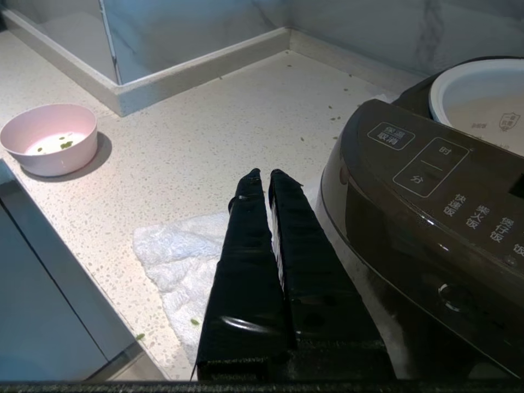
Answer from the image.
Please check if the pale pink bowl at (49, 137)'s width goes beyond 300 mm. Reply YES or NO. NO
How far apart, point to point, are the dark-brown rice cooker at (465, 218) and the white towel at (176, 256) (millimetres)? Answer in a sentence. The estimated distance from the white towel at (176, 256) to the dark-brown rice cooker at (465, 218) is 262 mm.
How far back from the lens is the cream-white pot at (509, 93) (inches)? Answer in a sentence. The cream-white pot at (509, 93) lies at roughly 13.5 in from the camera.
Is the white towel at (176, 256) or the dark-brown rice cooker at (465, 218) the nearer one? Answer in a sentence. In this photo, of the white towel at (176, 256) and the dark-brown rice cooker at (465, 218), the one closer to the camera is the dark-brown rice cooker.
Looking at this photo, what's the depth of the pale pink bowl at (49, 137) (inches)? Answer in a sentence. The z-distance from the camera to the pale pink bowl at (49, 137) is 19.6 in.
